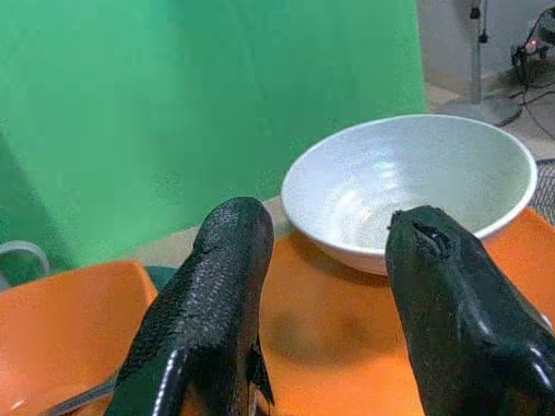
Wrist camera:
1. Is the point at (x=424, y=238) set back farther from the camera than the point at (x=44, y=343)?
no
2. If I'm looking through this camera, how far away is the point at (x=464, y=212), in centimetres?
29.7 cm
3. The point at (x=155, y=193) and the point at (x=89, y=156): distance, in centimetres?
6.3 cm
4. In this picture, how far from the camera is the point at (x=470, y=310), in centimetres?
6.3 cm
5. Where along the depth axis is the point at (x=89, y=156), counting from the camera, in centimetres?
37.2 cm
